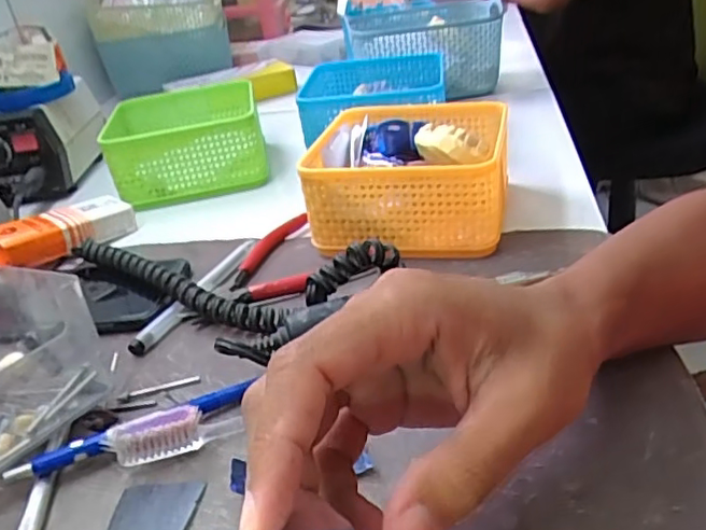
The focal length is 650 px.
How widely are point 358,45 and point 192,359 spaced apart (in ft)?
1.374

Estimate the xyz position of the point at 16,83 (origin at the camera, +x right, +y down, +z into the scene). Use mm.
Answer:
(-285, -154, 566)

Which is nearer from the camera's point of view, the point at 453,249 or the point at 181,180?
the point at 453,249

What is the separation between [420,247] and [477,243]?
0.037 meters

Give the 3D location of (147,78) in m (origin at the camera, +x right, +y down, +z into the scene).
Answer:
(-0.267, -0.244, 0.860)

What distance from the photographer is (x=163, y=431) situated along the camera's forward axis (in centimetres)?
28.8

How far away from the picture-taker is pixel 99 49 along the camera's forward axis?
821 mm

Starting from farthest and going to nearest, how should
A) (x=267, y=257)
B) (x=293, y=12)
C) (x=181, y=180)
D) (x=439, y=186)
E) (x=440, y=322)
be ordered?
1. (x=293, y=12)
2. (x=181, y=180)
3. (x=267, y=257)
4. (x=439, y=186)
5. (x=440, y=322)

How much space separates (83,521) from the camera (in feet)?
0.916

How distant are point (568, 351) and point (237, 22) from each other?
893 mm

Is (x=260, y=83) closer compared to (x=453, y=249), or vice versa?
(x=453, y=249)

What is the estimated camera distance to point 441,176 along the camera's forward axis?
0.388m

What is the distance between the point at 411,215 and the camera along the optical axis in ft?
1.337

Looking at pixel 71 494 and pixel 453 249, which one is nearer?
pixel 71 494

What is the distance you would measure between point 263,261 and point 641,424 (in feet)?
0.875

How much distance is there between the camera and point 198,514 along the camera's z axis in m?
0.272

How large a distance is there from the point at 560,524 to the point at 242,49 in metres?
0.818

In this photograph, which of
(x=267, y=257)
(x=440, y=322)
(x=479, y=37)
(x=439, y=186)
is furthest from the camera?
(x=479, y=37)

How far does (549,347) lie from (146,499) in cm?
18.3

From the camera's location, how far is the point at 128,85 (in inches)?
33.97

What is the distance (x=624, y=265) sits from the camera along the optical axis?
27.1cm

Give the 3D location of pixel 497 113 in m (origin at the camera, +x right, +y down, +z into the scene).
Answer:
(0.110, -0.115, 0.485)

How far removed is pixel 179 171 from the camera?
21.52 inches
